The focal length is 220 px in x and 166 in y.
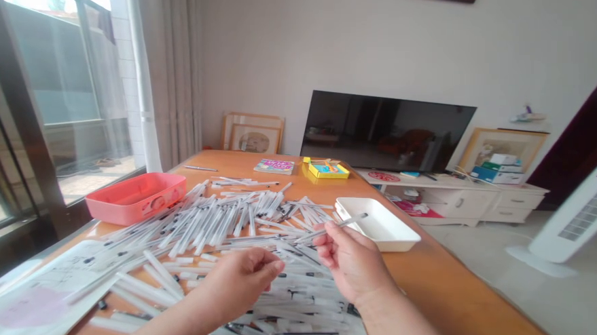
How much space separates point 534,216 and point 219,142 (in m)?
3.377

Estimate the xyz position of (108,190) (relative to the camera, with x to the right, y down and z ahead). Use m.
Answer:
(-0.478, 0.076, 0.512)

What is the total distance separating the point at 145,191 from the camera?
0.604 meters

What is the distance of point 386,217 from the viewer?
59.2cm

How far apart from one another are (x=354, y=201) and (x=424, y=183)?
60.80 inches

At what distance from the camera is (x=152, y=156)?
115.1 centimetres

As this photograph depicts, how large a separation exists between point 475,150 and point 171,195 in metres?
2.762

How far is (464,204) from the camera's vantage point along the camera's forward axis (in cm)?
206.5

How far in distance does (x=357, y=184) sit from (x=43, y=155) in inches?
44.99

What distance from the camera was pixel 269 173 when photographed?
0.930m

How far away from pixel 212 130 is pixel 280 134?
0.582 m

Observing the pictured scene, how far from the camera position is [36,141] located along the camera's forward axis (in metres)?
0.638

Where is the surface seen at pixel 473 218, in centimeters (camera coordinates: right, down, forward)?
(161.7, 62.4, 218.4)

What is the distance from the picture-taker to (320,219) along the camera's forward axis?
59.2cm

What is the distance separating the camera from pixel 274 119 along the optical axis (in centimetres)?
173.2

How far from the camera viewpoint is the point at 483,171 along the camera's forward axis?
2.260 m

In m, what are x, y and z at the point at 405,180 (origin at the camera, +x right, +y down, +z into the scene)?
(0.881, 0.140, 1.889)
